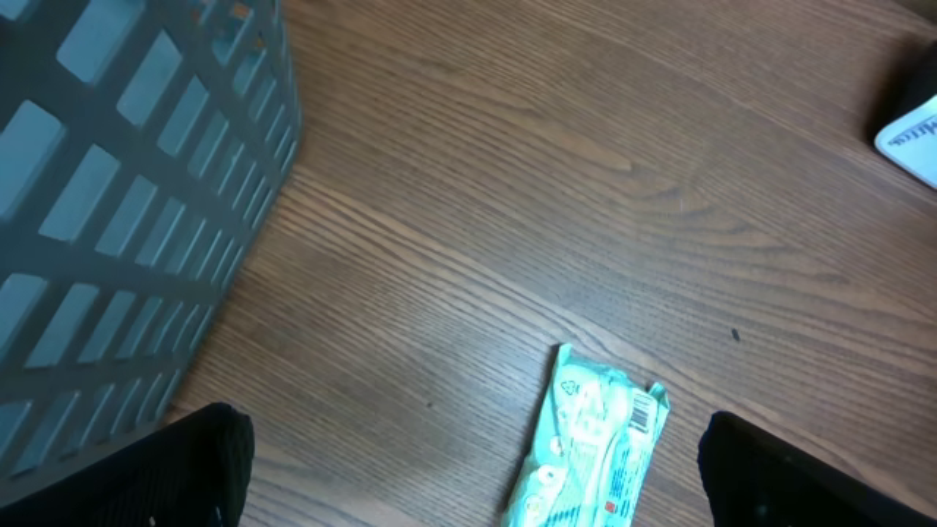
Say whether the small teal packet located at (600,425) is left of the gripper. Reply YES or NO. NO
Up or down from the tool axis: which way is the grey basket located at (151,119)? up
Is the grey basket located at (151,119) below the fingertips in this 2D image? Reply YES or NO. NO
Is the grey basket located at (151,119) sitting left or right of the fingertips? left
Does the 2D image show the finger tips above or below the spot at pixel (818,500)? above
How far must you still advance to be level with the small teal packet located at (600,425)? about 14.8 centimeters
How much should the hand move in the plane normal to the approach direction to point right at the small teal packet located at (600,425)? right 8.1 centimeters, then down 14.5 centimeters
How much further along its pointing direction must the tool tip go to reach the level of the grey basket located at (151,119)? about 7.6 centimeters
